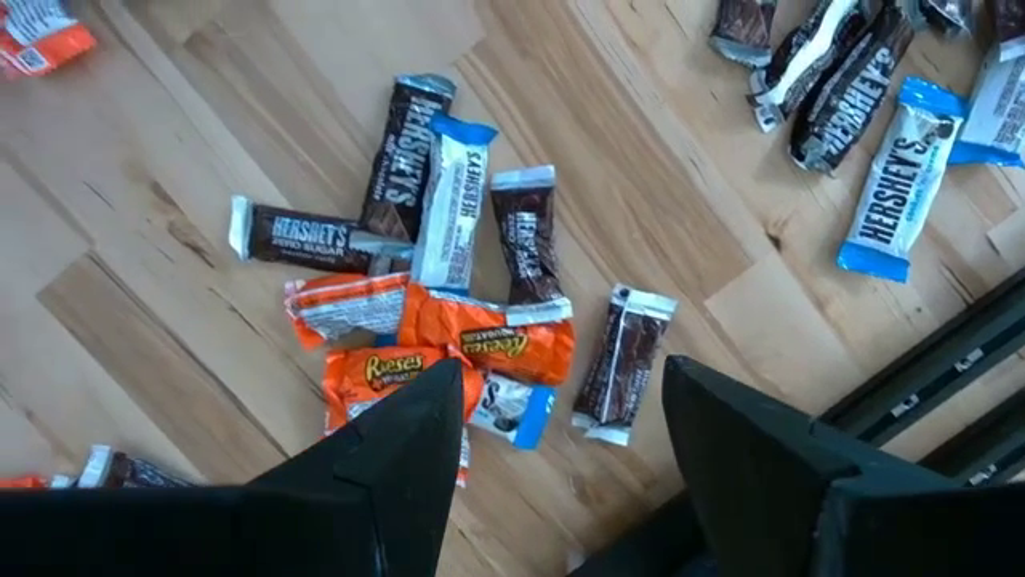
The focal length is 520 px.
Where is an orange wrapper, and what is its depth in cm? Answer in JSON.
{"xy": [524, 351], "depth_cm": 25.4}
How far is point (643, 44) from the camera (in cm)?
25.0
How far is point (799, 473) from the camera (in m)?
0.063
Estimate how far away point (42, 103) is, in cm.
25.0
